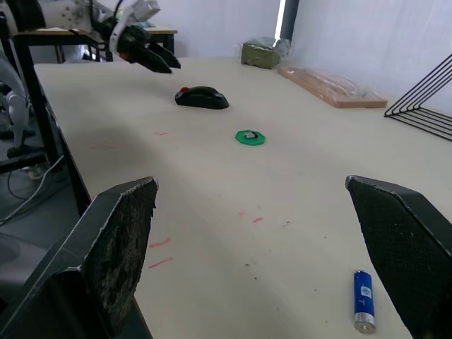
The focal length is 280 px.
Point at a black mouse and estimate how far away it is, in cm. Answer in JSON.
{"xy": [203, 97], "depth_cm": 52.5}
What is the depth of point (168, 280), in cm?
21.4
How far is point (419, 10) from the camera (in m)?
0.732
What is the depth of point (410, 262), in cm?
6.8
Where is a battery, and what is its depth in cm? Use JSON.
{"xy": [364, 316], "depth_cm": 19.3}
